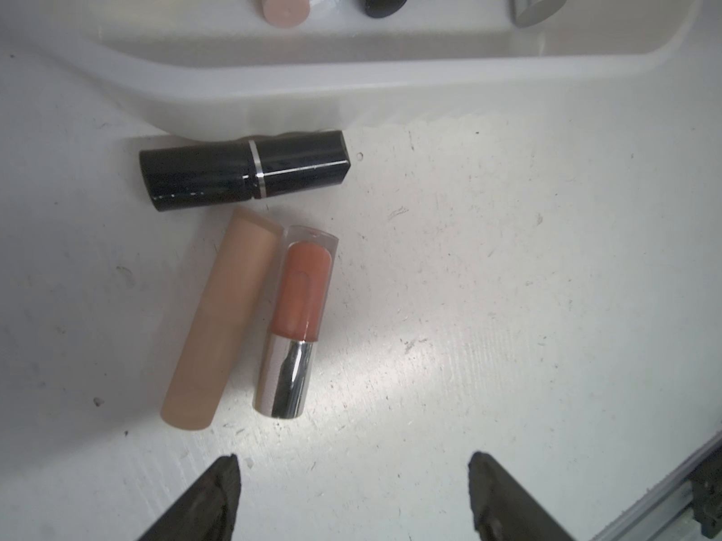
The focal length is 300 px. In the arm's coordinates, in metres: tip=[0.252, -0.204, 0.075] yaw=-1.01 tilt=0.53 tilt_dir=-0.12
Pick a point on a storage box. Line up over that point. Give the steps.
Storage box: at (348, 80)
Going straight down, the gripper lands at: (307, 406)
Gap right in the image: about 0.001 m
Gap up in the image: about 0.105 m
Image right, in the arm's axes = (cos(yaw), sin(yaw)) = (cos(-1.01), sin(-1.01)) = (0.532, -0.847)
Image up, in the arm's axes = (-sin(yaw), cos(yaw)) = (0.847, 0.532)
Move = gap right * image right + gap up * image up = 0.001 * (0.532, -0.847) + 0.105 * (0.847, 0.532) = (0.089, 0.055) m
New position = tip + move = (0.252, -0.204) + (0.089, 0.055) = (0.341, -0.149) m
Length of the move = sqrt(0.089^2 + 0.055^2) = 0.105 m
Lined up before moving (within 0.02 m)? 0.105 >= 0.02, so no
